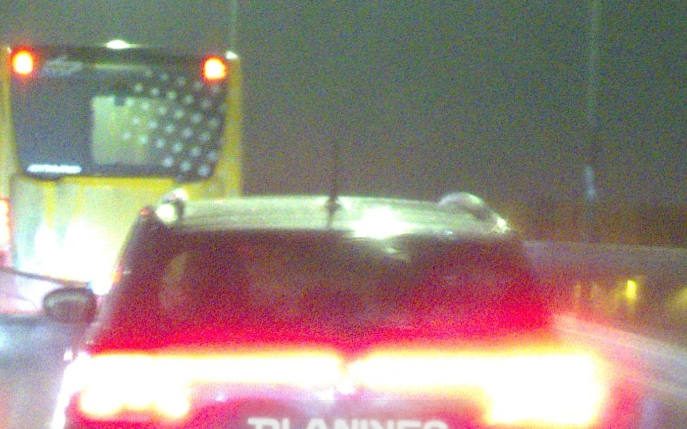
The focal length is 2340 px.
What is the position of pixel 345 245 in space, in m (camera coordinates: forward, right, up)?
(6.56, 0.01, -0.09)

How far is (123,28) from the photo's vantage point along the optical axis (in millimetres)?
22507

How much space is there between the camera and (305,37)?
20.6 feet

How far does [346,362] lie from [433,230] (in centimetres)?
46

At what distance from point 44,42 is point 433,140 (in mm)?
16528

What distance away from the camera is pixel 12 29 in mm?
22386

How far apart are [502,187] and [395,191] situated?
1.10 feet

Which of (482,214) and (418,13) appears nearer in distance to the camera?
(418,13)

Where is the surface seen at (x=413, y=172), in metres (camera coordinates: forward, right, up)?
(6.33, 0.19, 0.11)

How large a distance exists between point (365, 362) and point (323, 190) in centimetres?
49

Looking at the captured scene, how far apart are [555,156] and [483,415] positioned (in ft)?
2.39

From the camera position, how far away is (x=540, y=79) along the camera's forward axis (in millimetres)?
6433

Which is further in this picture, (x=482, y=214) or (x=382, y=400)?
(x=482, y=214)

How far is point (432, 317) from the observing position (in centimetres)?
644

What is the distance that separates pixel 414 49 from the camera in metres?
6.45

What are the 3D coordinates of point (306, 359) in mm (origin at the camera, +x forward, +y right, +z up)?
(6332, -101, -390)

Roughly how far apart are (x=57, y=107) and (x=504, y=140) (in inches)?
647

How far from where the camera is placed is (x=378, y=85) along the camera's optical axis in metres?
6.49

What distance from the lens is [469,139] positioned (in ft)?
21.1

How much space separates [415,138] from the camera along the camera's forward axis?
6441mm
